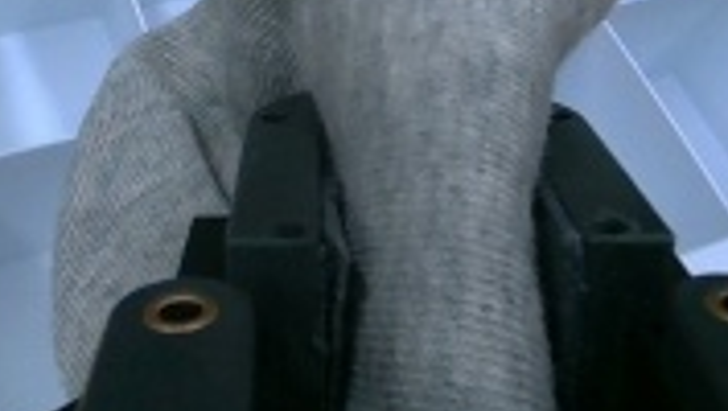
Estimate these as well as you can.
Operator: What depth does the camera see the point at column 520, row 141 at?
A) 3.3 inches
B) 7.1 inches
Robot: A) 3.3 inches
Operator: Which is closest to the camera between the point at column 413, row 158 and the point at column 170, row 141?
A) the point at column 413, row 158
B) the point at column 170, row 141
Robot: A) the point at column 413, row 158
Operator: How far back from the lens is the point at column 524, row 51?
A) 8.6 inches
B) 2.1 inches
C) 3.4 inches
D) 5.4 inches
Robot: C) 3.4 inches
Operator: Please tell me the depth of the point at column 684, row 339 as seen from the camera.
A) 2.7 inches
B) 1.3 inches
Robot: A) 2.7 inches
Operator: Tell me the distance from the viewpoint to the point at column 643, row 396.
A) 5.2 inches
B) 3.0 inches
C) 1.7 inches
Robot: B) 3.0 inches
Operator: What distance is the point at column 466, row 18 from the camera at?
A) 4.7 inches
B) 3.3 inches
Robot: B) 3.3 inches
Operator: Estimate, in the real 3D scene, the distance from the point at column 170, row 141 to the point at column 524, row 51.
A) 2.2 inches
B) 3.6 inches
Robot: A) 2.2 inches
